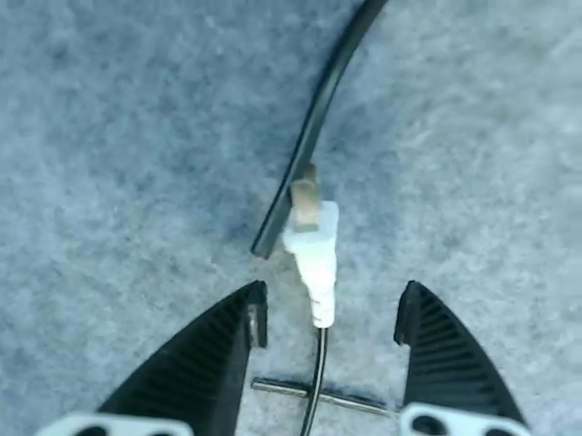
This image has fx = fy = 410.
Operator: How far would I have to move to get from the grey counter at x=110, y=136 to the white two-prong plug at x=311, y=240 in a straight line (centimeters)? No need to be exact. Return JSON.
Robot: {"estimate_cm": 7}
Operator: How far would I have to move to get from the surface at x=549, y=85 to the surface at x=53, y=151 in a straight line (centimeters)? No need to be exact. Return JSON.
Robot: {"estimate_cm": 15}
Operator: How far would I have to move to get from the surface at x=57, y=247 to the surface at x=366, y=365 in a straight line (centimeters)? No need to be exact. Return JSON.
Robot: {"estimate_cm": 11}
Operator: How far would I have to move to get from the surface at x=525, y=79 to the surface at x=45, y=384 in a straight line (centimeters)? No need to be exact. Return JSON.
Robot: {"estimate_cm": 19}
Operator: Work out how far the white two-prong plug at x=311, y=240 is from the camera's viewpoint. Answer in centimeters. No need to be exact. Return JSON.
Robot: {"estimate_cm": 12}
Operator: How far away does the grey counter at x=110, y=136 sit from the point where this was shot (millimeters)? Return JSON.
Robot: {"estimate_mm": 121}
